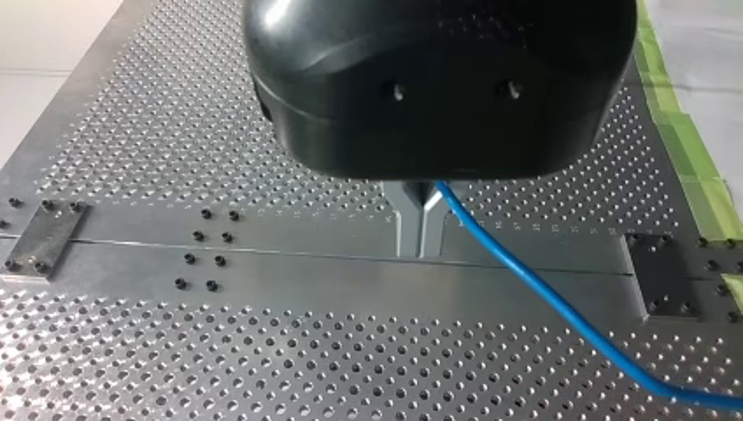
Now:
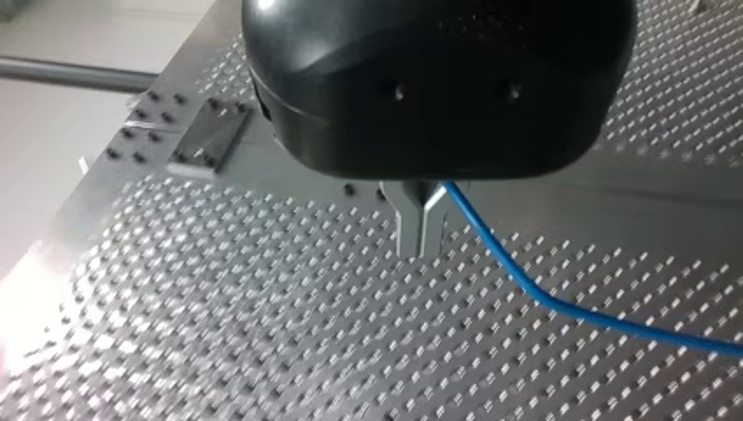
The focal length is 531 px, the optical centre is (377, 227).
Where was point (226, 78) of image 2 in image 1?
[66, 174]
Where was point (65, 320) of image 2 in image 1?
out of view
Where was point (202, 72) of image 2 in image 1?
[40, 171]
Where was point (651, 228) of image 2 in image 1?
[449, 297]
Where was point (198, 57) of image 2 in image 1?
[37, 154]
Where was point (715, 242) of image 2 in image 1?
[501, 304]
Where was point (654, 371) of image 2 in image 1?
out of view
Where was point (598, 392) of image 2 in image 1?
out of view
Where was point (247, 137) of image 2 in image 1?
[84, 237]
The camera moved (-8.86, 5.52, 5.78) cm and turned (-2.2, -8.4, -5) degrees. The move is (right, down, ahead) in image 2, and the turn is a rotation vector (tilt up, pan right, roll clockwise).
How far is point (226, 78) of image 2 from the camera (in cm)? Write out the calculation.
In image 1: (66, 174)
Lens distortion: small
Corrected for the turn = (66, 174) rotated by (2.2, 8.4, 5) degrees = (168, 136)
Parallax in x = 168 - 226 = -58 px
Pixels from centre = 168 - 377 = -209 px
Depth = (focal length * move right - pixels from centre * move ahead) / parallax = (531 * (-8.86) - (-209) * 5.78) / (-58) = (-4704.66 - (-1208.02)) / (-58) = -3496.64 / (-58) = 60.3 cm
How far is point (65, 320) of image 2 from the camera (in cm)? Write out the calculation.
In image 1: out of view, so can't triangulate
Estimated depth: about 41.4 cm
